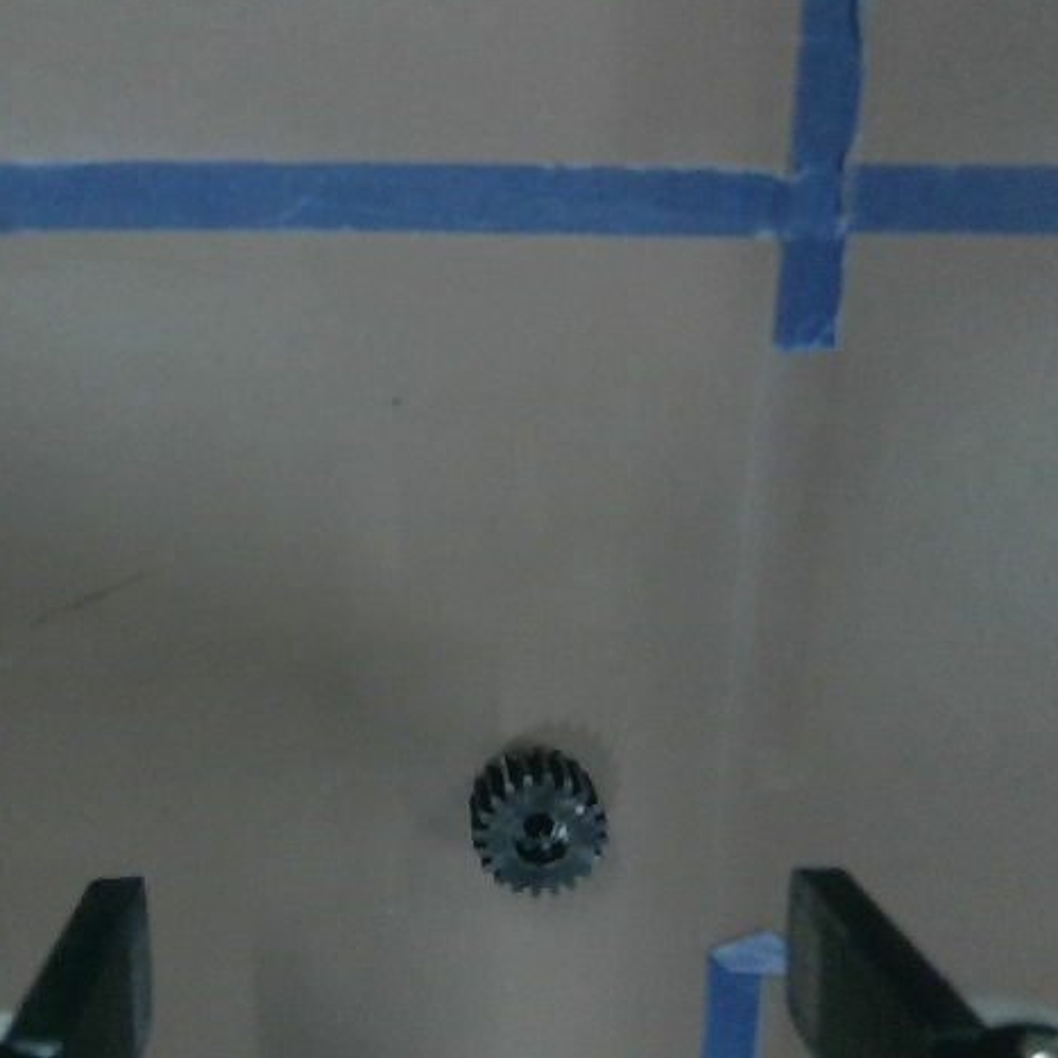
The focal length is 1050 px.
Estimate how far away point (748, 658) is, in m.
0.171
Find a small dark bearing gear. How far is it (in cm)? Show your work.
Pixel: (538, 818)
Opposite edges: (533, 747), (544, 892)
Apparent size = sqrt((544 - 533)**2 + (892 - 747)**2) = 145 px
Real size ~ 2.3 cm
Distance from the camera = focal length * real size / apparent size = 1050 * 2.3 / 145 = 16.7 cm
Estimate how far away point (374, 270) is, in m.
0.158
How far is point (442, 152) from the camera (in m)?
0.154
